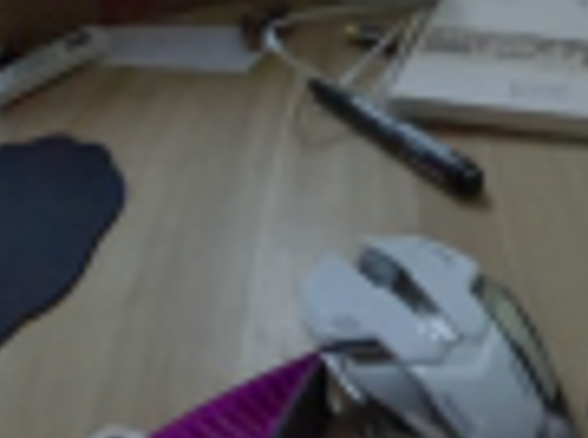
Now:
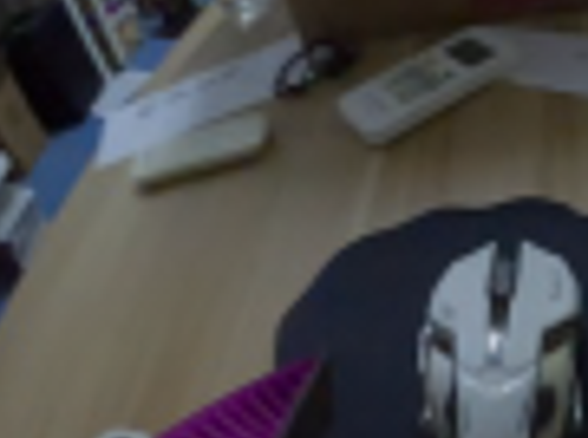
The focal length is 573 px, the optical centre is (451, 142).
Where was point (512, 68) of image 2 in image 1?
[104, 52]
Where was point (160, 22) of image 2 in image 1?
out of view
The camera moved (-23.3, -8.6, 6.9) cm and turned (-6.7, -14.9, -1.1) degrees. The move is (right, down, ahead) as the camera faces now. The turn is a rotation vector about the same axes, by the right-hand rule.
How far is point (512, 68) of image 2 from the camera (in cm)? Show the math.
In image 1: (104, 52)
Lens distortion: too large to triangulate
Depth ≈ 42.8 cm
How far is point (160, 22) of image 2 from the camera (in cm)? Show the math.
In image 1: out of view, so can't triangulate
Depth ≈ 247.7 cm
